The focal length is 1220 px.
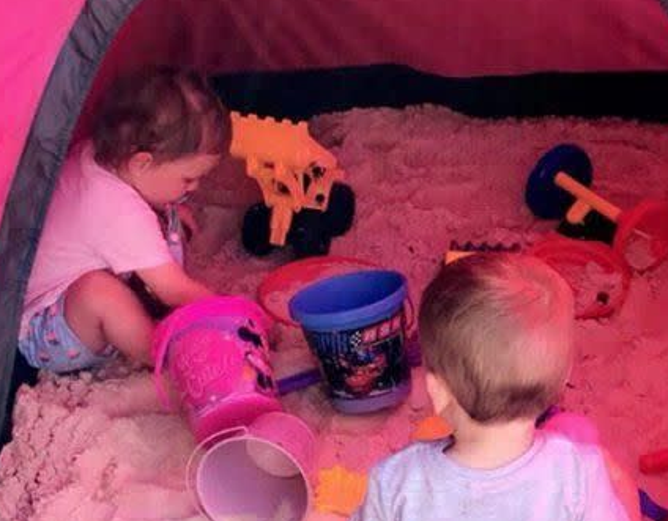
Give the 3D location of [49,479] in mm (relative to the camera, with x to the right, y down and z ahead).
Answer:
(-366, 282, 1586)

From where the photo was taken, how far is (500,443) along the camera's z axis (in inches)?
42.6

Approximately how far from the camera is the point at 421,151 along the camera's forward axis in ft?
7.05

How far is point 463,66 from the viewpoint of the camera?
2.21 metres

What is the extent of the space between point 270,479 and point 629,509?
20.9 inches

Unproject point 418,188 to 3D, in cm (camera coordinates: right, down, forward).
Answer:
(14, -12, 206)

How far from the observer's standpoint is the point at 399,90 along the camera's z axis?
7.43ft

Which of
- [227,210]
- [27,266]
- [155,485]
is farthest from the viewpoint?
[227,210]

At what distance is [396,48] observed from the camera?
7.27 ft

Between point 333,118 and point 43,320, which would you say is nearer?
point 43,320

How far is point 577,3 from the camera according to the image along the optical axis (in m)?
2.09

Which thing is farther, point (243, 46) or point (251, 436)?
point (243, 46)

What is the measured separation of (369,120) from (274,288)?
50cm

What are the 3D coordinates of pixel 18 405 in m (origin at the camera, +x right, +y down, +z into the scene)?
(-0.44, 0.20, 1.70)

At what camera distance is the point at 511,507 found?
43.1 inches

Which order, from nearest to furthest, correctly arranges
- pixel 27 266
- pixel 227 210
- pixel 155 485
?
pixel 27 266 → pixel 155 485 → pixel 227 210

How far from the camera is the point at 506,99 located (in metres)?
2.22

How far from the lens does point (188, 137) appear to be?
5.46 ft

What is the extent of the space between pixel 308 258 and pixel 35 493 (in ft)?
1.77

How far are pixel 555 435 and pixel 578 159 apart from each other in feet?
3.12

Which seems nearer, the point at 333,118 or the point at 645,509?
the point at 645,509

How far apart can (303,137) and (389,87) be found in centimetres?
42

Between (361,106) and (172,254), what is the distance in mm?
593
